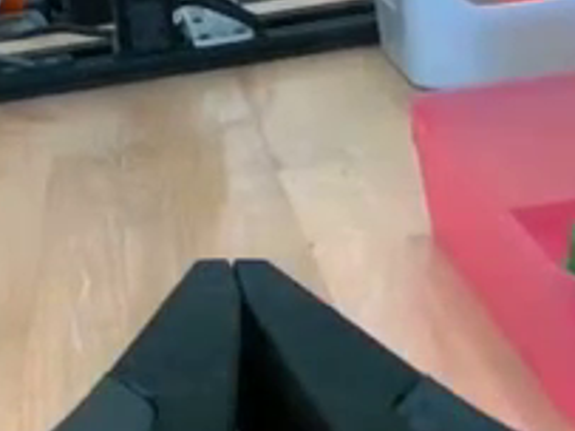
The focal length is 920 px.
[request] Would the spot at column 400, row 412 be more than 6.2 in from the camera in this shot?
[reply] no
[request] Tell me the distance from the viewpoint to the spot at column 97, row 270. Use inches. Just the number.
[reply] 18.0
[request] Depth reading at the spot at column 545, row 112? Use inches. Just the number.
[reply] 18.1
[request] Okay, how far behind the spot at column 1, row 429 does the spot at column 103, row 154 sit? Use inches. Just the number.
[reply] 9.2
[request] I'd like to know the distance between the spot at column 1, row 429 and the spot at column 103, row 154. Use inches. Just the number.
[reply] 10.4
